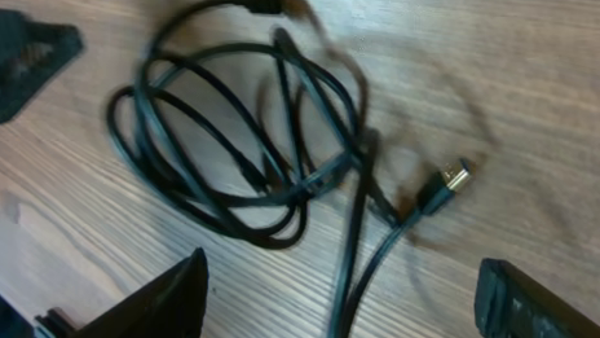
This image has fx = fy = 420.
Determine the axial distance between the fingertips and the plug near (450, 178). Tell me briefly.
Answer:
About 0.105 m.
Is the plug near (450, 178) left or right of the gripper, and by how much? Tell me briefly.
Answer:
0.050 m right or so.
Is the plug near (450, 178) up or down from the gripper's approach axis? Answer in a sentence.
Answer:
You'd move down.
